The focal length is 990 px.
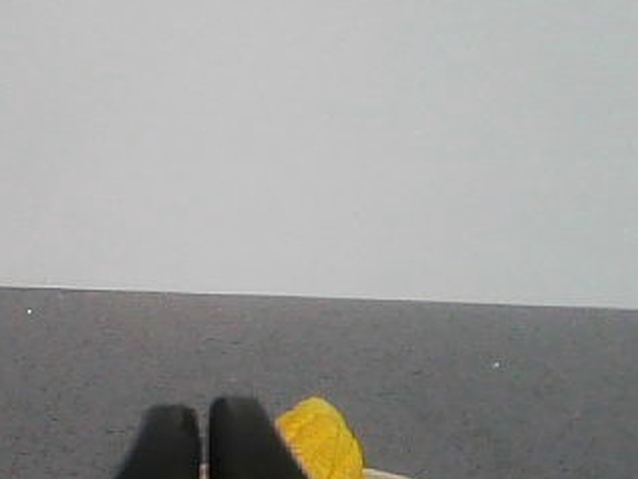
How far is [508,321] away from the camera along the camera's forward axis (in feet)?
2.123

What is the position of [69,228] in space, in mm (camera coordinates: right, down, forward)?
(-168, -7, 653)

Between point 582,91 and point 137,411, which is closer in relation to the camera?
point 137,411

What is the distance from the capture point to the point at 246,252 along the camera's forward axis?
0.672 meters

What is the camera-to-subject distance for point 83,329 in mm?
588

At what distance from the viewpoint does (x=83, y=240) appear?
0.656 m

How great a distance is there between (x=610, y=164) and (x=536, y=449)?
26.0 cm

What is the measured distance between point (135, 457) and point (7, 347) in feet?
1.587

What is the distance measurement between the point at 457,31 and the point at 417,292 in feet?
0.579

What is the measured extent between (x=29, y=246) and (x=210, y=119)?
0.492ft

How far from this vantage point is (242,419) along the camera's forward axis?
10.5cm

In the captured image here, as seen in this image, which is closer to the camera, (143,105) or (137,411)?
(137,411)

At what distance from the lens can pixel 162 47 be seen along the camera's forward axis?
0.631 meters

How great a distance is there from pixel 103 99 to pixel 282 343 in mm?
199

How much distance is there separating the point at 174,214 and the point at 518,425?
0.265 meters

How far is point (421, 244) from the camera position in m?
0.685

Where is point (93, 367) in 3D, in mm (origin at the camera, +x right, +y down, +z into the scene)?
(-124, 71, 538)

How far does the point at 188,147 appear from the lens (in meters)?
0.651

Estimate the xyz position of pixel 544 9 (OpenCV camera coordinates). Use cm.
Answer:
(14.2, -14.8, 65.5)

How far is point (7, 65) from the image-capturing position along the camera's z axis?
62.0 cm
